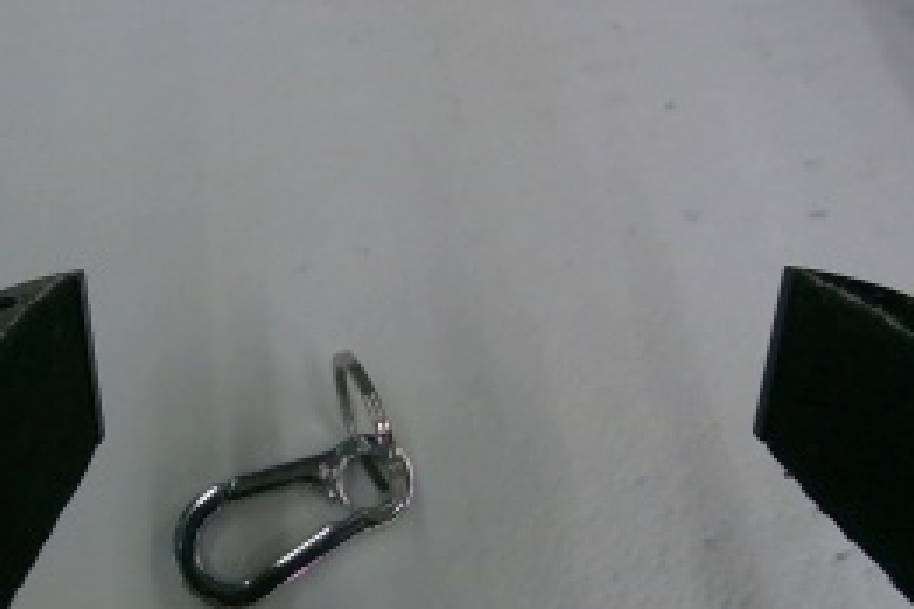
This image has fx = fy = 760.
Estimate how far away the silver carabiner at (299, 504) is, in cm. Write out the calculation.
Real span ≈ 4.9 cm
Opposite edges: (205, 601), (384, 418)
Span in pixels = √((384 - 205)² + (601 - 418)²) = 256 px
Depth = focal length × real span / span in pixels = 760 × 4.9 / 256 = 14.5 cm
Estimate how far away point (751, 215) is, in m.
0.185
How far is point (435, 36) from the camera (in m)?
0.201
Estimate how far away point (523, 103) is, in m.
0.194
